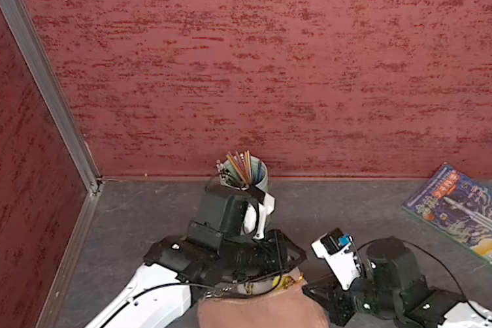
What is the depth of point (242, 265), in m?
0.67
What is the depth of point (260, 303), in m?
0.87
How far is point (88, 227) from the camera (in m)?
1.16
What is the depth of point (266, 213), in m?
0.75
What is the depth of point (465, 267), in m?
1.07
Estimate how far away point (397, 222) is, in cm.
115.3
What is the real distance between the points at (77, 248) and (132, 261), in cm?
16.7
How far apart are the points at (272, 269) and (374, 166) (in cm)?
63.6
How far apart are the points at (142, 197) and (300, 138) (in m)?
0.43
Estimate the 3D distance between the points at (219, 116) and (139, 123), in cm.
19.7
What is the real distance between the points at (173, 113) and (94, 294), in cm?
44.6
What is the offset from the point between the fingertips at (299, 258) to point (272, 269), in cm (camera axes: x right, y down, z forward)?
-4.0, 0.9, -9.8
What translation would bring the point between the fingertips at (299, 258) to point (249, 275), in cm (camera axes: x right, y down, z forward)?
-7.4, 1.8, -10.2
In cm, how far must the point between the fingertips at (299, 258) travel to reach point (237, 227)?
18.2
